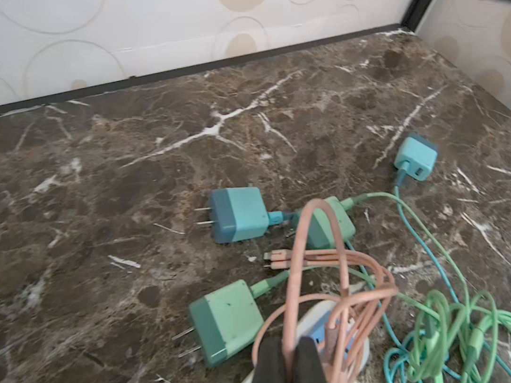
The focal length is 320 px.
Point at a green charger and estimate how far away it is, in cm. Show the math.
Location: (225, 322)
Edge pixels: (198, 336), (258, 308)
Size in the image = √((258 − 198)² + (336 − 308)²) = 66 px
Real size ≈ 4.5 cm
Depth = focal length × real size / size in the image = 320 × 4.5 / 66 = 21.8 cm
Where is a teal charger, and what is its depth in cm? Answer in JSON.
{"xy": [237, 215], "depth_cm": 27.2}
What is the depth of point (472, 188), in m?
0.41
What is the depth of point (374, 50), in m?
0.56
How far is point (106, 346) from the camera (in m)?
0.22
